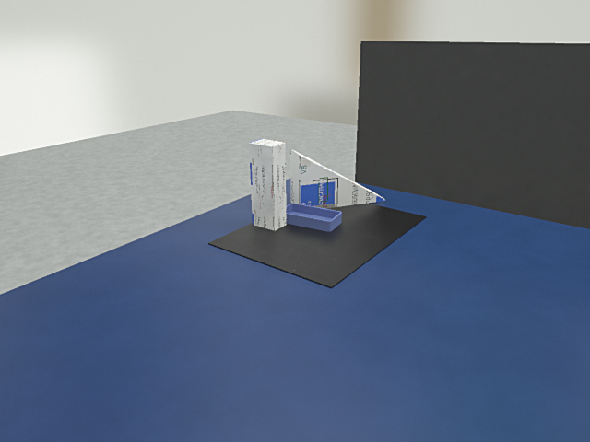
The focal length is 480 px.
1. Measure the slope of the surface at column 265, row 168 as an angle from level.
about 90 degrees
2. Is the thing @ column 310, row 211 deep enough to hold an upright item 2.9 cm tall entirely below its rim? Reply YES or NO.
NO
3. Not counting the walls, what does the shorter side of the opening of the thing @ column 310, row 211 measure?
about 4.6 cm
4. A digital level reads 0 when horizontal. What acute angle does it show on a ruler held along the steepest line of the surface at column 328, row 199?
about 90 degrees
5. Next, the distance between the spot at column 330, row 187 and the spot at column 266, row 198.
about 15.0 cm
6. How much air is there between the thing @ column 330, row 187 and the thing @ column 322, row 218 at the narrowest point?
about 0.9 cm
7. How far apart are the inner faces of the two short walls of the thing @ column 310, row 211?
about 9.5 cm
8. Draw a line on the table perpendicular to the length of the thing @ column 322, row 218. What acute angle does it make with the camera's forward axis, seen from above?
about 28 degrees
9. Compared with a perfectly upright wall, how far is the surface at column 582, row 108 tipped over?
about 0 degrees
